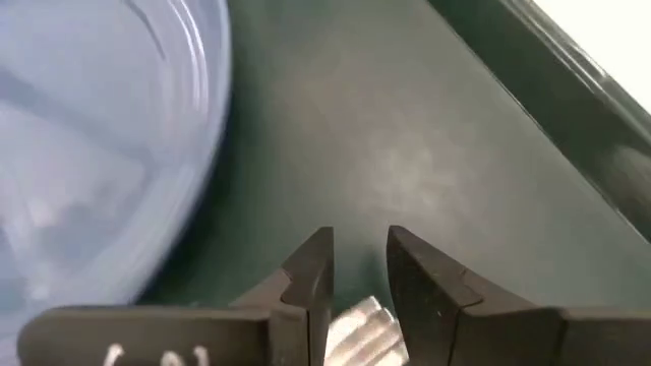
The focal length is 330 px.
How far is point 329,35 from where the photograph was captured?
15.9 cm

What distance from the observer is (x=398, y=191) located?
13.9 cm

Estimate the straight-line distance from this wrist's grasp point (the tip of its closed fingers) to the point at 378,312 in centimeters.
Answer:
3.5

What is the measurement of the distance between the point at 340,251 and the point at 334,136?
0.167 ft

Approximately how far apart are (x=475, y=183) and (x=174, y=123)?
132 mm

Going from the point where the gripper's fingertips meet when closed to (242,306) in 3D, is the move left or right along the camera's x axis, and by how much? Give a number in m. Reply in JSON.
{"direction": "left", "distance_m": 0.026}

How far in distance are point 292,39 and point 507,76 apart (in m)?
0.100

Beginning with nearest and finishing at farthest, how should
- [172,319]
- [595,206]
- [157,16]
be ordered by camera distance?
[172,319], [595,206], [157,16]

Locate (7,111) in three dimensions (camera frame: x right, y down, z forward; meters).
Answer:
(-0.148, -0.034, 0.150)

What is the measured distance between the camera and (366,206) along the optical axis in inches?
5.45

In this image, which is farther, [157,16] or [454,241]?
[157,16]

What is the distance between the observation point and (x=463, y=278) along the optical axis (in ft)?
0.228

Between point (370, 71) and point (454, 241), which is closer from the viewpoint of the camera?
point (454, 241)

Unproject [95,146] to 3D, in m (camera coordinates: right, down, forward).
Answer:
(-0.103, -0.017, 0.144)

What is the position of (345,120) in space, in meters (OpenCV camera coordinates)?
(0.007, -0.030, 0.149)

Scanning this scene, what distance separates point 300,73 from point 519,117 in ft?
0.328

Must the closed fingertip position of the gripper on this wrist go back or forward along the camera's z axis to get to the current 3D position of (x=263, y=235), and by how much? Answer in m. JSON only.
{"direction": "forward", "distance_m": 0.028}

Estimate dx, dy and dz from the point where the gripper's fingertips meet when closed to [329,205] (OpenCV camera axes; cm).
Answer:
(-1.0, -1.0, 3.1)

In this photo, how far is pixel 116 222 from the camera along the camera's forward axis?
13.4cm

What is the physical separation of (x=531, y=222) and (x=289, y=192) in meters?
0.100

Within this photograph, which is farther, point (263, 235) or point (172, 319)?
point (263, 235)

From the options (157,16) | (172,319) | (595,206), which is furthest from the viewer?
(157,16)

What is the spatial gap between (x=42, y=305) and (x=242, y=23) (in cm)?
14.8

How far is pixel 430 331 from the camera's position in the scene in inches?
2.80

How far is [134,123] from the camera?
0.145 meters

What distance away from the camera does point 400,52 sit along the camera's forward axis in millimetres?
154

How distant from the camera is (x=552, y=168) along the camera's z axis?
0.136m
